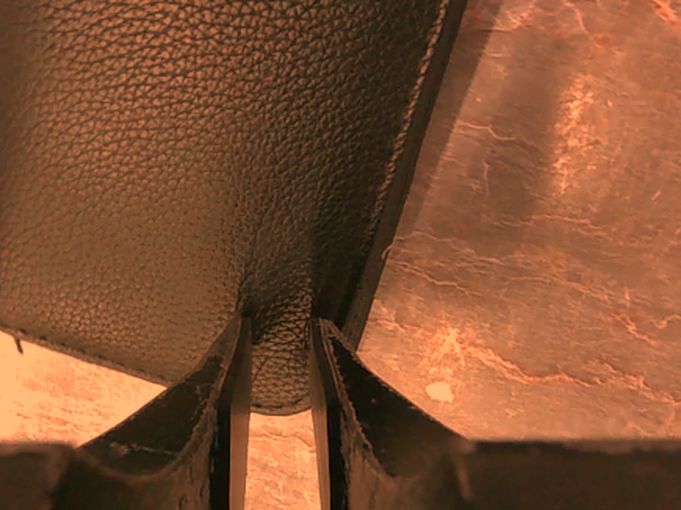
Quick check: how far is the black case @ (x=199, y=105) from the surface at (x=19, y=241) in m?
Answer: 0.064
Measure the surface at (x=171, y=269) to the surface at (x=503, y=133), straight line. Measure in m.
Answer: 0.085
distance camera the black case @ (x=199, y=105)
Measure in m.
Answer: 0.135
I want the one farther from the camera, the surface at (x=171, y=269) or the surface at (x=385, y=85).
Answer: surface at (x=171, y=269)
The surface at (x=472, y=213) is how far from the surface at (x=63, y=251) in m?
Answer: 0.103
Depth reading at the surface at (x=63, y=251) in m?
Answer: 0.153
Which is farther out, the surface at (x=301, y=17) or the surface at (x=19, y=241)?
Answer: surface at (x=19, y=241)
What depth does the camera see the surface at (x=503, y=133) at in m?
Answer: 0.140
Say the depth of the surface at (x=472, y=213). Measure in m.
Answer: 0.149
